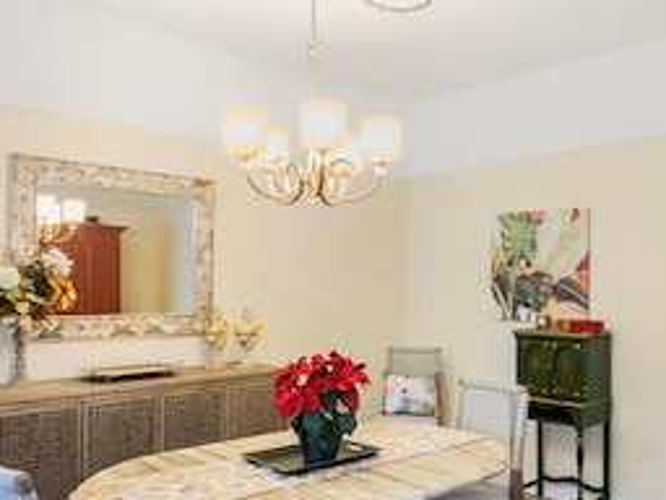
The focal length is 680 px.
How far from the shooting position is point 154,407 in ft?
11.1

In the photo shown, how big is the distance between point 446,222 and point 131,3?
2.55 m

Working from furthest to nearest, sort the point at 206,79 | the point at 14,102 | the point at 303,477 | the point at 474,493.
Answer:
1. the point at 206,79
2. the point at 14,102
3. the point at 474,493
4. the point at 303,477

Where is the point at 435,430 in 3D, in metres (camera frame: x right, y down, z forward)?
(0.45, 0.78, 2.81)

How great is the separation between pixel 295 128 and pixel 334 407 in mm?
2628

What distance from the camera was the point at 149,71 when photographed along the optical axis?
3983 mm

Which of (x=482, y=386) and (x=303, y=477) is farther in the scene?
(x=482, y=386)

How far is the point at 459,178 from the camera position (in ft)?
16.3

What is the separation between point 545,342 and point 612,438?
0.73m

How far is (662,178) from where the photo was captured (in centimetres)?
381

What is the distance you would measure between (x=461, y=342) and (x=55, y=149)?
9.53 feet

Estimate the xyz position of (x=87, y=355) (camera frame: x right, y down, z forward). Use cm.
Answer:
(-128, 57, 368)

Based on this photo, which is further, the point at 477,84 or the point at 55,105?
the point at 477,84

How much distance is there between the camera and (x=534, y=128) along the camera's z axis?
4486 millimetres

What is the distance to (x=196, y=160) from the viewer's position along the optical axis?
4.15m

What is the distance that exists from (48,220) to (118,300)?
1.79 ft

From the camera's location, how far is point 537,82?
448 cm

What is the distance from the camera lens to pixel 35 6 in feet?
11.8

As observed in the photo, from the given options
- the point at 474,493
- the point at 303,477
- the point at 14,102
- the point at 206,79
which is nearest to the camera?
the point at 303,477

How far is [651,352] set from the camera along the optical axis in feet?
12.5

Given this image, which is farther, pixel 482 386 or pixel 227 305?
pixel 227 305

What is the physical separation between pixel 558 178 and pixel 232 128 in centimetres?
249

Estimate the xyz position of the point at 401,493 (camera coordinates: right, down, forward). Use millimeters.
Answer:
(226, 772, 2066)
